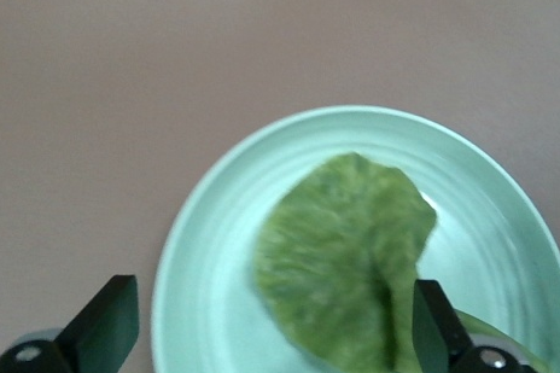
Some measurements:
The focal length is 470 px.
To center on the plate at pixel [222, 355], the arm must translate left.
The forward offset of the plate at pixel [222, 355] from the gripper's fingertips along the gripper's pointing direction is 0.044 metres.
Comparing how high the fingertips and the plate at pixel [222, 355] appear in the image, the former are higher.
